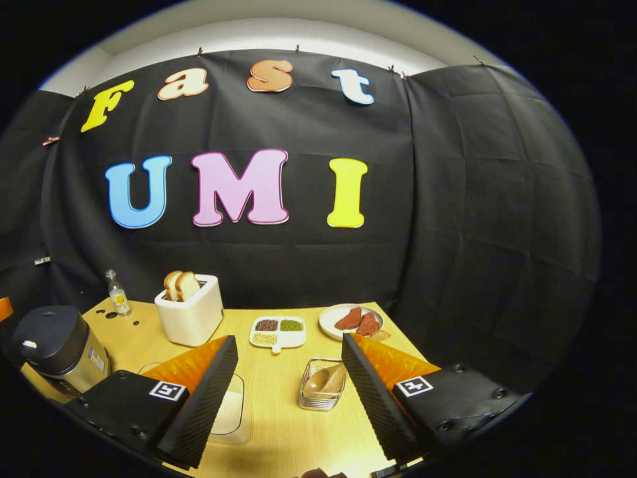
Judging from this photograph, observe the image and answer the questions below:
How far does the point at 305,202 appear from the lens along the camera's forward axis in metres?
0.784

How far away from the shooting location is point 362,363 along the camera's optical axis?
97 millimetres

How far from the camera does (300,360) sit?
43.7 centimetres

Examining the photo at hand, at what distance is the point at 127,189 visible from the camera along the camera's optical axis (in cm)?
55.2

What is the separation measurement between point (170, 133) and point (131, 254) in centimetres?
57.1

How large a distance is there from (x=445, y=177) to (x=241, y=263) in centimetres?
98.4

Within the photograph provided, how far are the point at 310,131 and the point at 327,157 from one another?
0.142 metres

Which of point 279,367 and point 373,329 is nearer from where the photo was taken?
point 279,367

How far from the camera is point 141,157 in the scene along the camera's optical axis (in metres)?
0.548

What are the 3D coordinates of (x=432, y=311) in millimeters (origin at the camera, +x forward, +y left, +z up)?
(831, -543, -364)

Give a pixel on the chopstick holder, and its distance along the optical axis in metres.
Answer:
(320, 392), 0.263 metres

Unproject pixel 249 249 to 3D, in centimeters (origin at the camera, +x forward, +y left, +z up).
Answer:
(74.5, 25.2, -4.2)

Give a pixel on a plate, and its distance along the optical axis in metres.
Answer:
(330, 321), 0.611 metres

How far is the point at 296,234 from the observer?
79.0 cm

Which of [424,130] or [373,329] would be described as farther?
[424,130]

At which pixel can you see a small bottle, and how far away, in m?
(113,292), 0.445 m

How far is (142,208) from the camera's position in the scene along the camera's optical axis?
0.590 meters

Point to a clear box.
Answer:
(232, 415)

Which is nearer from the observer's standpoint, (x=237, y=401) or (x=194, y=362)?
(x=194, y=362)

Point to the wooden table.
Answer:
[279, 431]

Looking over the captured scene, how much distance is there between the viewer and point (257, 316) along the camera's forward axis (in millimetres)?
635

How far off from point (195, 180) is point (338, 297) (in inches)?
31.02

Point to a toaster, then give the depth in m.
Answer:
[190, 317], 0.418 m
